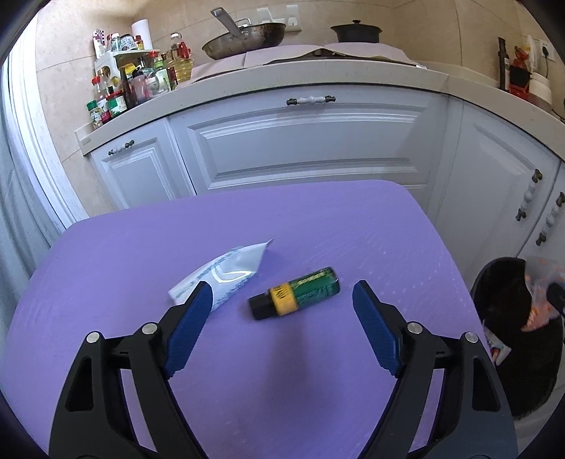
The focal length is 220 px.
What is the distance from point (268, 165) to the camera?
594 mm

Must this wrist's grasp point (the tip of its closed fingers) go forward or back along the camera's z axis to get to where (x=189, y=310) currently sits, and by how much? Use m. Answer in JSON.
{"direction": "back", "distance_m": 0.044}

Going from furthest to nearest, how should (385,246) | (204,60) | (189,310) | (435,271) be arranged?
(204,60), (385,246), (435,271), (189,310)

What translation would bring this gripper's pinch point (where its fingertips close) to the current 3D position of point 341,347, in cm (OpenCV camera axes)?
(4.1, 5.0, 0.4)

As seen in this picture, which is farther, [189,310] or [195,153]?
[195,153]

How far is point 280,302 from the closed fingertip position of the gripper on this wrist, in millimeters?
28

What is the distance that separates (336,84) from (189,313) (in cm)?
54.0

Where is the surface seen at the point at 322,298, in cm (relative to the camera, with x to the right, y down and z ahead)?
(3.0, 5.4, 16.0)

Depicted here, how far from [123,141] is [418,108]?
2.871 feet

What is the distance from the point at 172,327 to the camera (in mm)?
73

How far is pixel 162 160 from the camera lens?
0.567m

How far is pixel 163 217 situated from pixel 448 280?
365 millimetres

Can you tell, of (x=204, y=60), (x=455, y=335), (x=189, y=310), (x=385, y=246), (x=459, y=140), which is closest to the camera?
(x=189, y=310)

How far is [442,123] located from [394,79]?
213 mm

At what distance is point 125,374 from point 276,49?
28.50 inches

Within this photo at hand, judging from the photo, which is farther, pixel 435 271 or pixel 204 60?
pixel 204 60

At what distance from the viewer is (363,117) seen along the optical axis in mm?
487

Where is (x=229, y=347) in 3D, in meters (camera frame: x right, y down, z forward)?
(-0.042, 0.091, 0.144)

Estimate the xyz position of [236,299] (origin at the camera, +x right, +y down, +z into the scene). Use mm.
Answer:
(-41, 61, 178)

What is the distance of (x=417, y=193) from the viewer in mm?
633

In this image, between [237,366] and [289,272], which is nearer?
[237,366]

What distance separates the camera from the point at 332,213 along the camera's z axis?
9.68 inches

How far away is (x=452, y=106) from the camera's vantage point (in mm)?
404

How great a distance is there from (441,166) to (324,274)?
0.650 meters

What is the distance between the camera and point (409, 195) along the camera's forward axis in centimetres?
25.4

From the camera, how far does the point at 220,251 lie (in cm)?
22.4

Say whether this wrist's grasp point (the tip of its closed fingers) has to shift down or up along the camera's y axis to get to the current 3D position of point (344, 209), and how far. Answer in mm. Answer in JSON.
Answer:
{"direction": "up", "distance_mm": 57}
